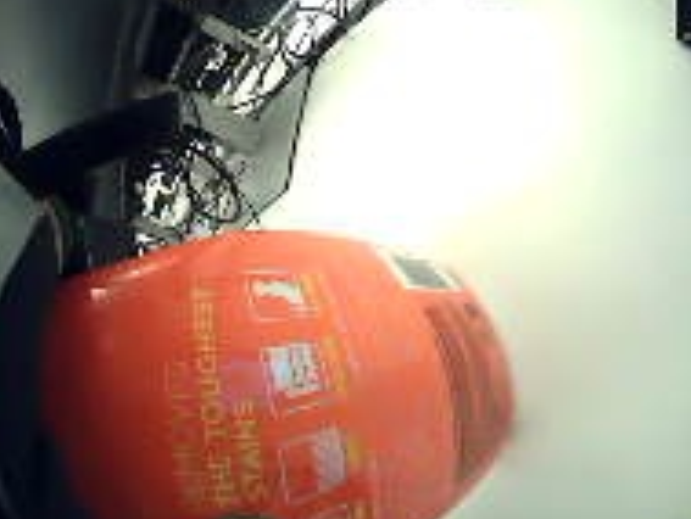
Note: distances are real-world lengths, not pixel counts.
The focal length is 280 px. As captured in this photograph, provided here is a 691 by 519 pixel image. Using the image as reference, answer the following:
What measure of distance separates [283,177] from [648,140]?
12.64 inches

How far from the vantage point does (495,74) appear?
0.138 meters

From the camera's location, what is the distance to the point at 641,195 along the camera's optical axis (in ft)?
0.233

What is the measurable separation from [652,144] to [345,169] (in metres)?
0.221

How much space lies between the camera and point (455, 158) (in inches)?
6.06

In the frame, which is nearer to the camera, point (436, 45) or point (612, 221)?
point (612, 221)

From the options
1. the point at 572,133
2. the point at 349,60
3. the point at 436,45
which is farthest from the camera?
the point at 349,60

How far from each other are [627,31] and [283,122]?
1.201 ft

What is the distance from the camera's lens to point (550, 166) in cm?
10.8

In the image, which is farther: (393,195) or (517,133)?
(393,195)

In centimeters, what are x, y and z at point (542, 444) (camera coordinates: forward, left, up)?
(9.4, -8.5, -9.1)

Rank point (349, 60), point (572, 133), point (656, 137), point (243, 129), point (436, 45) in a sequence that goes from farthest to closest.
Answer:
point (243, 129)
point (349, 60)
point (436, 45)
point (572, 133)
point (656, 137)

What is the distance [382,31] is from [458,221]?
24.9 centimetres

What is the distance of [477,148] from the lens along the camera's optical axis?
143mm

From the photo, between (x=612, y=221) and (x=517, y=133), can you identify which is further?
(x=517, y=133)

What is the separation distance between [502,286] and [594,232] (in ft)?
0.173

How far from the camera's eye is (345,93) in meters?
0.260

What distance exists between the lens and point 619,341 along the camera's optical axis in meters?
0.075

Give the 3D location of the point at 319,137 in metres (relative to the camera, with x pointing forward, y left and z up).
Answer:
(0.278, 0.031, 0.127)

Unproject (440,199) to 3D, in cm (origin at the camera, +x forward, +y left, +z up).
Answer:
(15.9, -5.7, 3.7)

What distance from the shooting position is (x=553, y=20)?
104 millimetres

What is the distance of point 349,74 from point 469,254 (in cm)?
24.4

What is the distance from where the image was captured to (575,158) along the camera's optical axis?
9.8 cm
